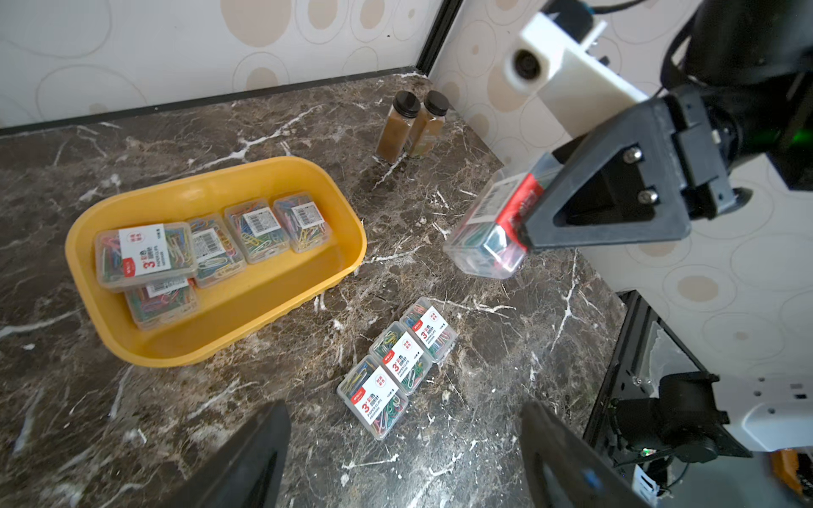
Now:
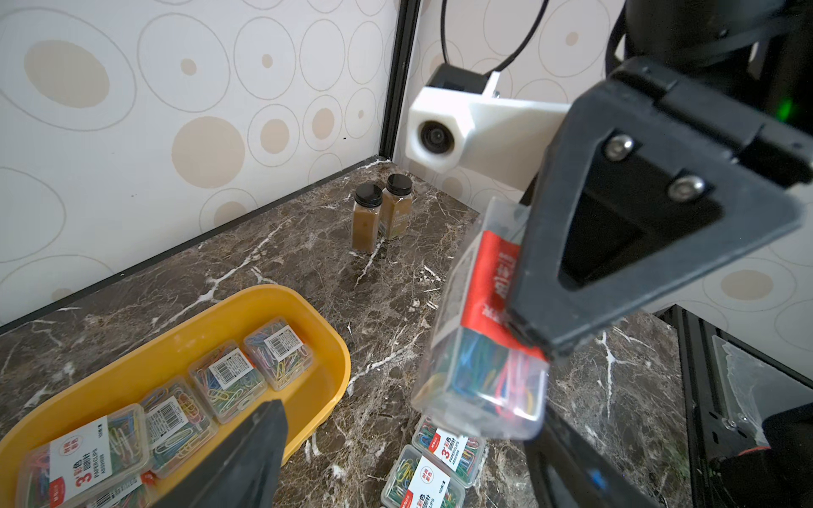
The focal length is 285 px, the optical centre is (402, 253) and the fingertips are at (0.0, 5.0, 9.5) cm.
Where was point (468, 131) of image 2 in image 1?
[555, 71]
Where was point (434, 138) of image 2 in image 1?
[525, 65]
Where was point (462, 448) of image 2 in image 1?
[436, 336]
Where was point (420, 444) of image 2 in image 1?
[405, 324]
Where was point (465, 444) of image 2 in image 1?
[439, 334]
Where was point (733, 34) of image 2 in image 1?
[769, 64]
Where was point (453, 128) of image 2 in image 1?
[543, 64]
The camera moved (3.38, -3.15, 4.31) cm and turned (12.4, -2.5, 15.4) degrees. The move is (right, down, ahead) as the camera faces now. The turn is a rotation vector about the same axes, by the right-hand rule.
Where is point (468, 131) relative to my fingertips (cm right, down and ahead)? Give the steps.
Same point in image 1: (555, 71)
Lens distortion: small, but non-square pixels can throw off triangulation
Depth by eye ≈ 14.5 cm
Right of the camera ≈ 3.4 cm
Down from the camera ≈ -5.8 cm
From the fingertips = (right, down, depth) - fingertips = (3.4, -5.8, 14.5) - (0.0, 5.0, 9.5) = (3.4, -10.8, 5.0) cm
Between the fingers? no
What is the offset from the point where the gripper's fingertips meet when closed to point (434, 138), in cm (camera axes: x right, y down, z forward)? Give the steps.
Same point in image 1: (525, 65)
Lens distortion: small, but non-square pixels can throw off triangulation
Depth by eye ≈ 15.5 cm
Right of the camera ≈ 1.7 cm
Down from the camera ≈ -5.9 cm
From the fingertips = (right, down, depth) - fingertips = (1.7, -5.9, 15.5) - (0.0, 5.0, 9.5) = (1.7, -10.9, 6.0) cm
Between the fingers? no
